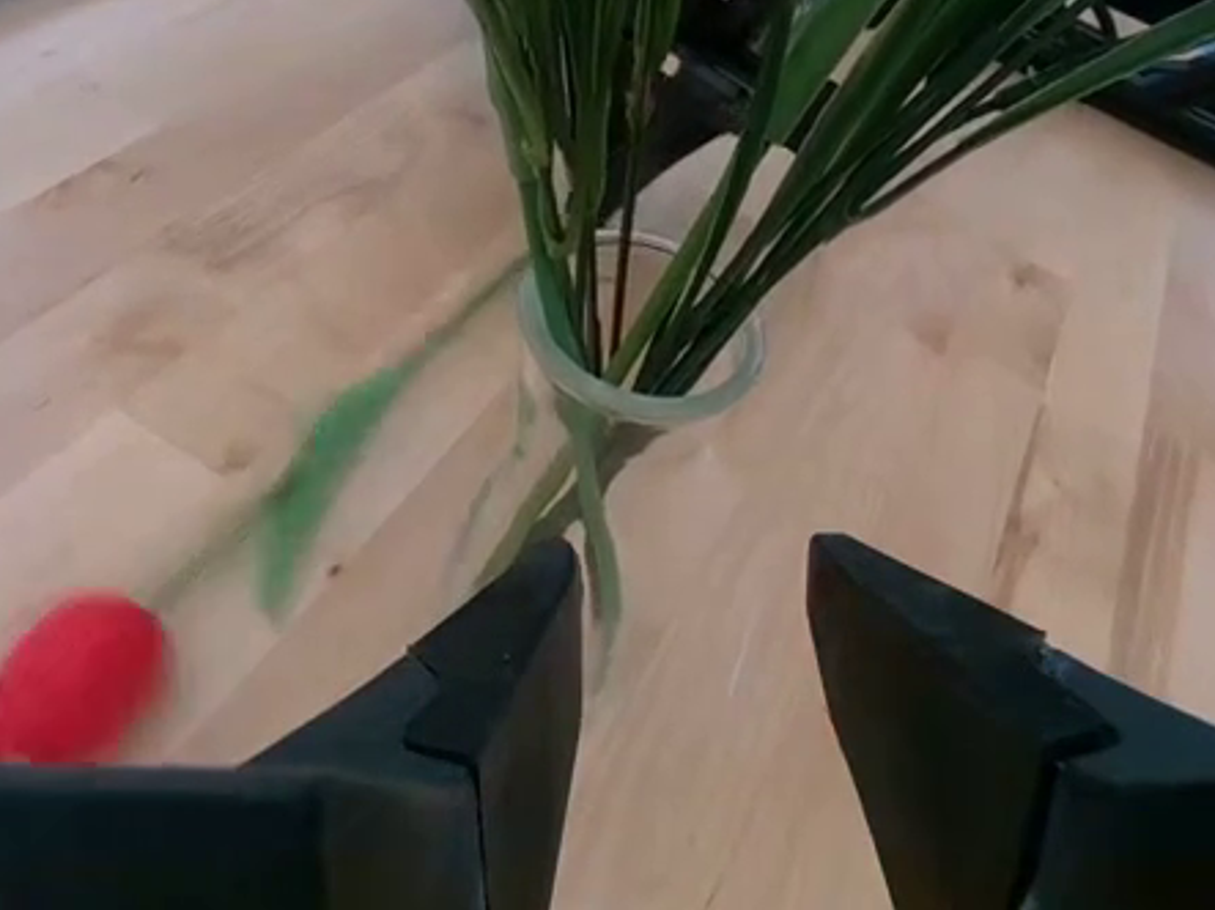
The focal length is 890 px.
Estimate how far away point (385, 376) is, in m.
0.319
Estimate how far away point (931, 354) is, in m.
0.399
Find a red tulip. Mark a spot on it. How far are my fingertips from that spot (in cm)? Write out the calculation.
Where the fingertips would meet: pixel (690, 587), depth ≈ 11.0 cm
Red tulip: pixel (80, 678), depth ≈ 22.6 cm
Ahead = object depth − fingertip depth = 22.6 − 11.0 = 11.6 cm
Right of the fingertips ≈ -14.5 cm
Down from the fingertips ≈ 4.4 cm
Distance = √(ahead² + right² + down²) = √(11.6² + (-14.5)² + 4.4²) = 19.1 cm
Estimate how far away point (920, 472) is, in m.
0.353
